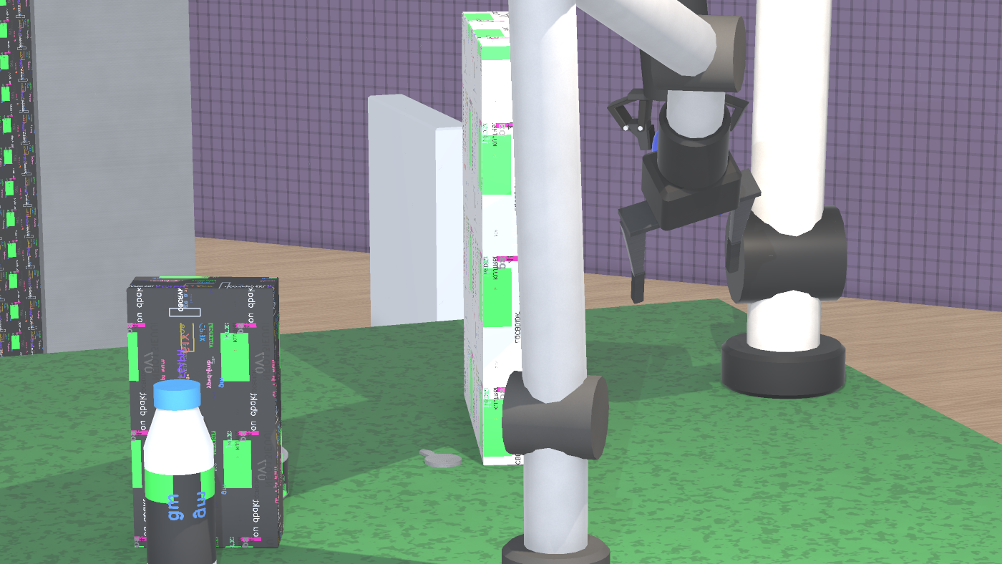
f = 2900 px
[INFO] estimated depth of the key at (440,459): 7.1 ft
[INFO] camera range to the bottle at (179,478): 6.1 ft
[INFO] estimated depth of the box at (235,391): 6.3 ft
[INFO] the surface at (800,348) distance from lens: 7.7 ft
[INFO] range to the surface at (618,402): 7.7 ft
